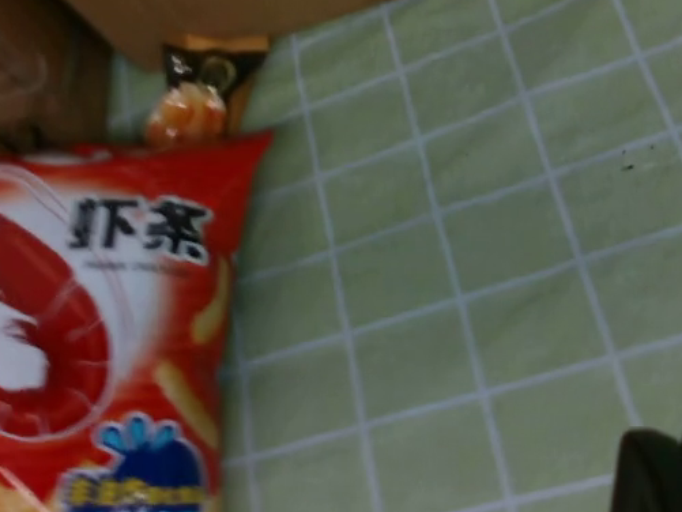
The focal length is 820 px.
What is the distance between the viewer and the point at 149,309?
1.028ft

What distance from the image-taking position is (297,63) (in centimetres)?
41.9

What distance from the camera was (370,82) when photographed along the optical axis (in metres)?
0.398

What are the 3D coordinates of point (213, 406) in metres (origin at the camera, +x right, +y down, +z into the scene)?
(-0.050, 0.059, 0.322)

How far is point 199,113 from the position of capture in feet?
1.320

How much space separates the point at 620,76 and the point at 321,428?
0.193 metres

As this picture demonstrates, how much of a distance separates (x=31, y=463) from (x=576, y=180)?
0.240 metres

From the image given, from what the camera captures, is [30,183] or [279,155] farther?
[279,155]

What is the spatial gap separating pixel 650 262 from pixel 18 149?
31.0cm

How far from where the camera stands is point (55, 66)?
0.407m

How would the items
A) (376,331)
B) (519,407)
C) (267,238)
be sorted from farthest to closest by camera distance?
(267,238) → (376,331) → (519,407)

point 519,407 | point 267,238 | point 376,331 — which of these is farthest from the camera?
point 267,238

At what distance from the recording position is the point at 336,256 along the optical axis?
364 mm

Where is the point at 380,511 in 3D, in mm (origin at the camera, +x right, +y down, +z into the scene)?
(15, 97, 311)

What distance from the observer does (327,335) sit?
349mm

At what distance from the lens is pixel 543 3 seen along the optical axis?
15.00 inches

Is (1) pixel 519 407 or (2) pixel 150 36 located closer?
(1) pixel 519 407

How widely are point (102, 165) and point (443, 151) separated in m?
0.146

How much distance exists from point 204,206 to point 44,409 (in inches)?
3.92

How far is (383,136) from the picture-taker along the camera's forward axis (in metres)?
0.382

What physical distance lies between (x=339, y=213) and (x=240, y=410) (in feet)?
0.321

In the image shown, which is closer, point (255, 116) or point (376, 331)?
point (376, 331)

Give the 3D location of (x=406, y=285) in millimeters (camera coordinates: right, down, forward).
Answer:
(28, 12, 346)
